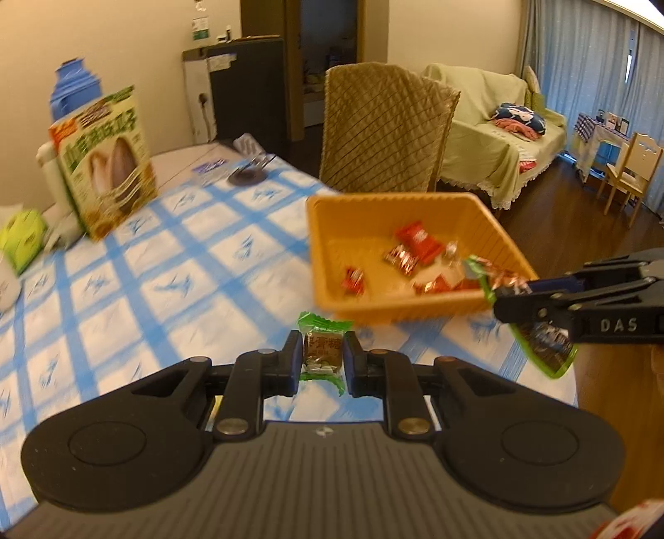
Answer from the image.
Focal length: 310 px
In this image, the depth of the surface at [556, 214] is roughly 2.0 meters.
The surface at [529, 119] sits 2.0 meters from the camera.
The z-distance from the camera to the surface at [370, 356] is 0.1 meters.
Seen from the camera, the surface at [455, 79] lies at a depth of 1.7 meters.
Measured from the camera, the surface at [397, 327] is 0.3 meters away.
In this image, the depth of the surface at [384, 54] is roughly 1.6 meters.
